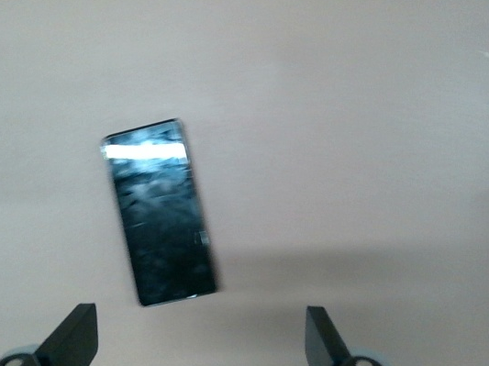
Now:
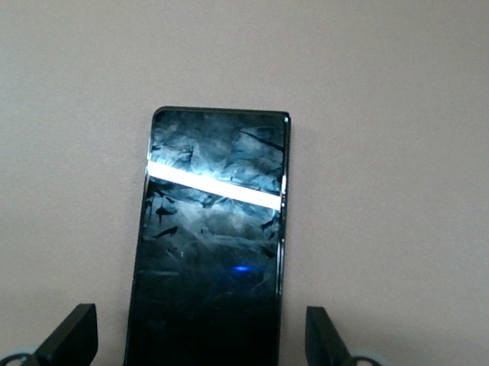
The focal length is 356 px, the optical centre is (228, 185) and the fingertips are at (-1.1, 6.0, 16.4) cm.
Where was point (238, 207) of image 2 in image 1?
[164, 179]
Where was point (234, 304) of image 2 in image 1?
[178, 228]
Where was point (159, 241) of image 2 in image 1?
[129, 210]
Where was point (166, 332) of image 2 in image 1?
[149, 253]
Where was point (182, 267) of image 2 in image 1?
[145, 219]
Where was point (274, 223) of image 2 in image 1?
[185, 182]
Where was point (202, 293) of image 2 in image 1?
[159, 229]
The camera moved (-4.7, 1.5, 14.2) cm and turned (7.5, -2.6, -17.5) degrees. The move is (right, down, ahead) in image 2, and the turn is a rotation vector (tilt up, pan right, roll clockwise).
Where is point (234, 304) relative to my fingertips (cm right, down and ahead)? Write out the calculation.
Same point in image 1: (178, 228)
Lens distortion: small
With the camera's turn undone = (178, 228) rotated by (-7.5, 2.6, 17.5) degrees = (175, 260)
Parallax in x = 175 - 234 = -59 px
Pixels from centre = 175 - 228 = -53 px
Depth = (focal length * move right - pixels from centre * move ahead) / parallax = (356 * (-4.7) - (-53) * 14.2) / (-59) = (-1673.2 - (-752.6)) / (-59) = -920.6 / (-59) = 15.6 cm
Right of the camera = (x - centre x) * depth / focal length = (234 - 228) * 15.6 / 356 = 0.3 cm
Down from the camera = (y - centre y) * depth / focal length = (304 - 185) * 15.6 / 356 = 5.2 cm
From the fingertips = (right, down, depth) - fingertips = (0.3, 5.2, 15.6) - (-1.1, 6.0, 16.4) = (1.4, -0.8, -0.8) cm
Between the fingers? yes
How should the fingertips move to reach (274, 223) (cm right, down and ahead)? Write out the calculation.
Same point in image 1: (185, 182)
Lens distortion: small
With the camera's turn undone = (185, 182) rotated by (-7.5, 2.6, 17.5) degrees = (197, 218)
Parallax in x = 197 - 274 = -77 px
Pixels from centre = 197 - 228 = -31 px
Depth = (focal length * move right - pixels from centre * move ahead) / parallax = (356 * (-4.7) - (-31) * 14.2) / (-77) = (-1673.2 - (-440.2)) / (-77) = -1233 / (-77) = 16.0 cm
Right of the camera = (x - centre x) * depth / focal length = (274 - 228) * 16.0 / 356 = 2.1 cm
Down from the camera = (y - centre y) * depth / focal length = (223 - 185) * 16.0 / 356 = 1.7 cm
From the fingertips = (right, down, depth) - fingertips = (2.1, 1.7, 16.0) - (-1.1, 6.0, 16.4) = (3.2, -4.3, -0.4) cm
Between the fingers? no
